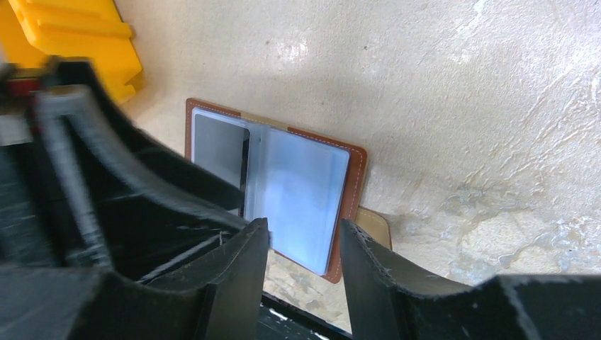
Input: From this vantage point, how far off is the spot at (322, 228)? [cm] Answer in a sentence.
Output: Along the camera's viewing axis, the spot at (322, 228) is 21.1 cm out.
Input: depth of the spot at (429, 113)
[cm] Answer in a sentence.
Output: The distance from the camera to the spot at (429, 113) is 16.8 cm.
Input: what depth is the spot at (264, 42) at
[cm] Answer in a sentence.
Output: Measured from the camera, the spot at (264, 42) is 20.6 cm away.
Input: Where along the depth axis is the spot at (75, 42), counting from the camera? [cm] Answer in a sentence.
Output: The spot at (75, 42) appears at a camera distance of 21.9 cm.
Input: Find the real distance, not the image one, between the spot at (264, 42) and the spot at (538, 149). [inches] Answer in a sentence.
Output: As the crow flies, the spot at (264, 42) to the spot at (538, 149) is 6.7 in.
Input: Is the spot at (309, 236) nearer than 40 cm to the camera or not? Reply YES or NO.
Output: YES
